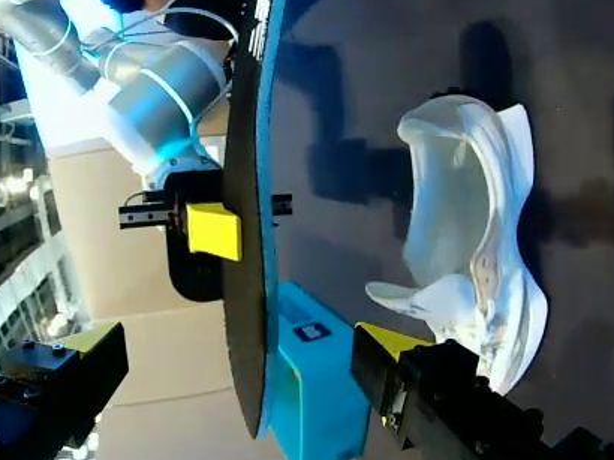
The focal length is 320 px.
Query: For the log: distance between pixel (355, 131) and pixel (95, 3)?
A) 163.9 centimetres
B) 58.2 centimetres
C) 97.7 centimetres
Result: A)
Query: From the camera, how far is pixel (171, 427)?
A) 324.7 centimetres
B) 180.2 centimetres
Result: B)
Query: How far would I have to move to get from pixel (461, 191) to pixel (171, 427) in a straight line?
A) 38.0 centimetres
B) 70.0 centimetres
C) 236.8 centimetres
D) 128.7 centimetres
Result: C)
Query: Need depth of pixel (355, 131) from the camera.
A) 26.2 centimetres
B) 144.0 centimetres
C) 81.6 centimetres
D) 46.2 centimetres
Result: D)
Query: What's the distance to pixel (180, 438) from the camera position?
A) 337.7 centimetres
B) 172.1 centimetres
Result: B)
Query: Report the depth value at pixel (211, 373).
A) 230.8 centimetres
B) 927.7 centimetres
C) 462.7 centimetres
Result: A)
